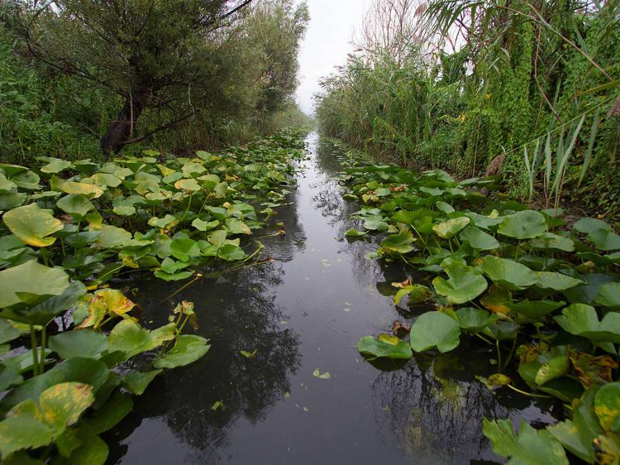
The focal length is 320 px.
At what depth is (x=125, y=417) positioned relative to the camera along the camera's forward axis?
3.06 feet

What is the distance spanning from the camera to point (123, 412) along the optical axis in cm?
86

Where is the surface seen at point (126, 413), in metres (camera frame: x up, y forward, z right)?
(-0.49, 0.88, -0.49)

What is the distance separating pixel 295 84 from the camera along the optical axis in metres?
12.9

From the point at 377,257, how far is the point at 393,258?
0.31ft

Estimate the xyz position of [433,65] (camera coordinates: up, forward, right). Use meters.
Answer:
(1.88, 3.56, 1.40)

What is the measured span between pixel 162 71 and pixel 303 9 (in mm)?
10288

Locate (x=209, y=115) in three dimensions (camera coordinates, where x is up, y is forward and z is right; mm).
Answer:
(1580, 4358, -1353)

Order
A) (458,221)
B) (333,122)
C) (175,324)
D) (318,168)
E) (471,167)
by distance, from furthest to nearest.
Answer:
(333,122)
(318,168)
(471,167)
(458,221)
(175,324)

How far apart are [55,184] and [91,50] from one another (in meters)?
1.88

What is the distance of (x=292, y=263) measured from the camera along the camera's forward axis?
2007 mm

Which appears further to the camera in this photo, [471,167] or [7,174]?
[471,167]

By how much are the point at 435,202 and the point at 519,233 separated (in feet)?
2.60

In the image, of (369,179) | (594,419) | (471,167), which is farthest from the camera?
(369,179)

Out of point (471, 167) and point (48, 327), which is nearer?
point (48, 327)

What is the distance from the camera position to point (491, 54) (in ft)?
8.11

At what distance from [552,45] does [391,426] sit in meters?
2.97

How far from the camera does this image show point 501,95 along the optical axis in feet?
8.71

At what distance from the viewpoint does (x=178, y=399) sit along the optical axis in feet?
3.27

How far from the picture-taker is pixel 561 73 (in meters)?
2.28

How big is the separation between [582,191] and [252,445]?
92.3 inches

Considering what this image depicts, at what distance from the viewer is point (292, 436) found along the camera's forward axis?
88 cm

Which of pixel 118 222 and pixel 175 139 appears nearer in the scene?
pixel 118 222
